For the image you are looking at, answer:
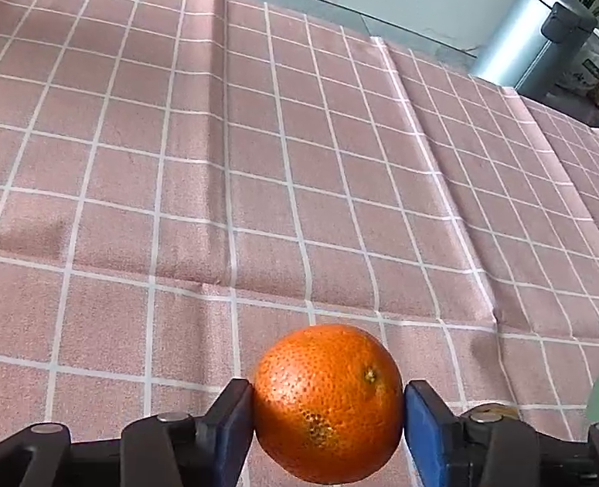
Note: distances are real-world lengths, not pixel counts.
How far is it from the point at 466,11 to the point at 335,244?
170.1cm

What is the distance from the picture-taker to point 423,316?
0.307 m

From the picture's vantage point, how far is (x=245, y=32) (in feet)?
1.476

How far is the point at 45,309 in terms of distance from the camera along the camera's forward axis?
0.223 meters

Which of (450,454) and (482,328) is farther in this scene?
(482,328)

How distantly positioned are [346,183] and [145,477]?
0.974 feet

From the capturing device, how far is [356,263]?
0.314 meters

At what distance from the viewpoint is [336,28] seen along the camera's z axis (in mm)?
525

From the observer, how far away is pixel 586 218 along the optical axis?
0.468 metres

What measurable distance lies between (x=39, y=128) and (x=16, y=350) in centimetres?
13.8

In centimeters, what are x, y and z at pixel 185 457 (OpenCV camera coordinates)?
(-2.1, 3.9, 9.9)

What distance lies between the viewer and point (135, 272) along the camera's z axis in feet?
0.833

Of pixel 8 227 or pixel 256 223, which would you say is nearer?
pixel 8 227

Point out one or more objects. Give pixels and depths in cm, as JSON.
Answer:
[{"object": "tablecloth", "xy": [100, 127], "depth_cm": 31.1}]

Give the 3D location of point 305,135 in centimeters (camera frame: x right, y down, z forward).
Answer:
(0.4, -7.2, 38.2)

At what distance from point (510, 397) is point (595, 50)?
7.051 ft

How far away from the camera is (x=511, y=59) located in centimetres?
155.0

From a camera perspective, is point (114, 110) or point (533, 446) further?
point (114, 110)
